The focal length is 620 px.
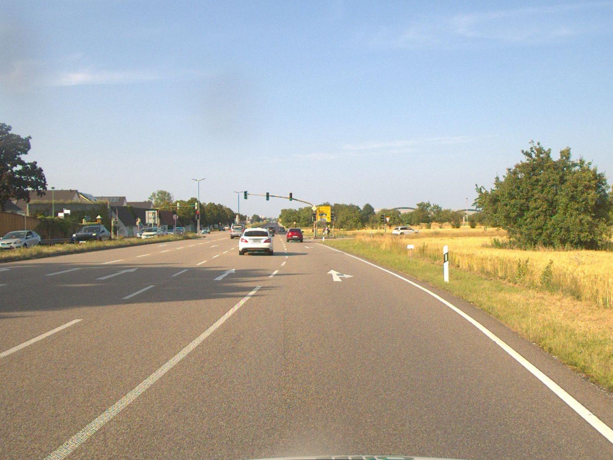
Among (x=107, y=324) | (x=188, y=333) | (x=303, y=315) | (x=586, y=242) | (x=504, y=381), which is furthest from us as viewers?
(x=586, y=242)

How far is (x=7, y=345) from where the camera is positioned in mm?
7995

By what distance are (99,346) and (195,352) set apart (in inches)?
52.7

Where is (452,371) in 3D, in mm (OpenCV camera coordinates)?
(1589, 1462, 6676)

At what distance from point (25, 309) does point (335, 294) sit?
650cm

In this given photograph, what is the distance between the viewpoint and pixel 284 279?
18508 millimetres

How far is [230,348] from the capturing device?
25.9ft

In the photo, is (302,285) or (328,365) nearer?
(328,365)

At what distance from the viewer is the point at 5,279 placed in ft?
57.1

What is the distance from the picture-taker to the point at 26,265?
24.0m

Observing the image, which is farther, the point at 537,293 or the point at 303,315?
the point at 537,293

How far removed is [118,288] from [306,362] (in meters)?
9.41

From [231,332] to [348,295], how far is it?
549 centimetres

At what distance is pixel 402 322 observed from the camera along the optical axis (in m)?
10.2

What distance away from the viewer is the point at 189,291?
14.8 m

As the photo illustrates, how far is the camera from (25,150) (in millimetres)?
65210

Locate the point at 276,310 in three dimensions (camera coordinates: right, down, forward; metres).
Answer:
(-0.55, 1.42, 11.45)

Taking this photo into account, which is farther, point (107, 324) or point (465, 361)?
point (107, 324)

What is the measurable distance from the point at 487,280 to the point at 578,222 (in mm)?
13442

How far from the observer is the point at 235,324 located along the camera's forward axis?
9908 mm

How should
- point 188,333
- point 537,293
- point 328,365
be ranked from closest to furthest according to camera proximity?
1. point 328,365
2. point 188,333
3. point 537,293

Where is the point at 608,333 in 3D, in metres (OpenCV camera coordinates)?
(4.50, 1.47, 9.06)

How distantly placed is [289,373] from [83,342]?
3165 mm
